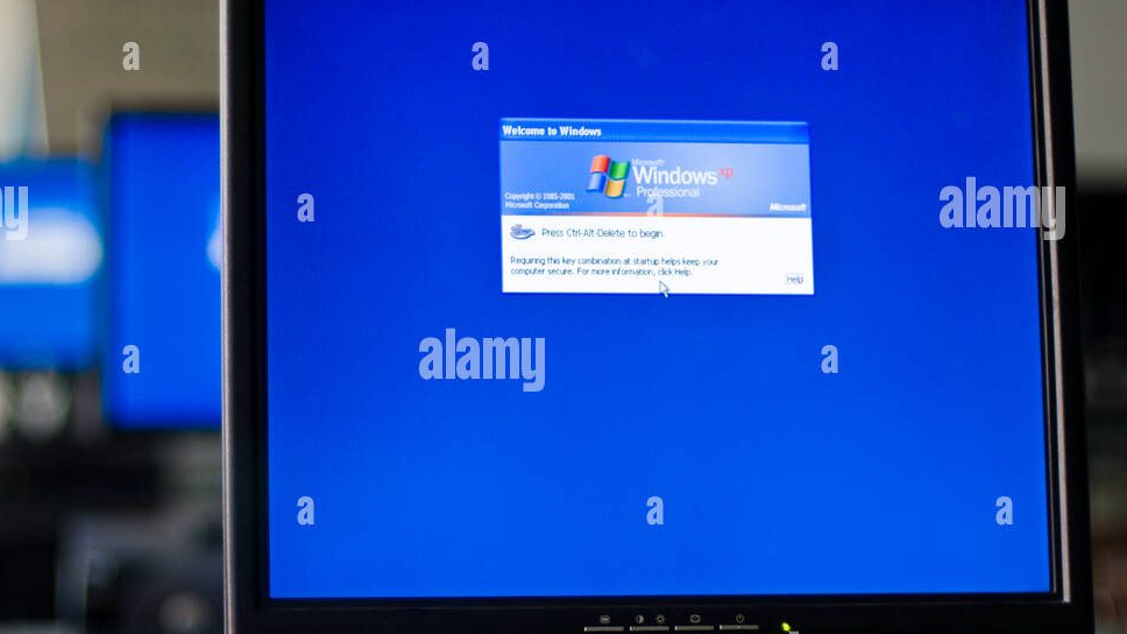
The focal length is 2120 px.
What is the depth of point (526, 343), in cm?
93.3
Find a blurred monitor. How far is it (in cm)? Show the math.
Pixel: (163, 269)
Edge pixels: (163, 112), (163, 427)
Apparent size = 427 - 112 = 315 px
True size: about 26.2 cm
Depth = focal length * true size / apparent size = 2120 * 26.2 / 315 = 176.3 cm
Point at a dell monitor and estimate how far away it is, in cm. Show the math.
Pixel: (646, 289)
Edge pixels: (229, 267), (1077, 319)
Apparent size = sqrt((1077 - 229)^2 + (319 - 267)^2) = 850 px
True size: about 37.6 cm
Depth = focal length * true size / apparent size = 2120 * 37.6 / 850 = 93.8 cm
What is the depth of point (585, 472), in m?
0.94
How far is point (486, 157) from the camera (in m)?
0.94
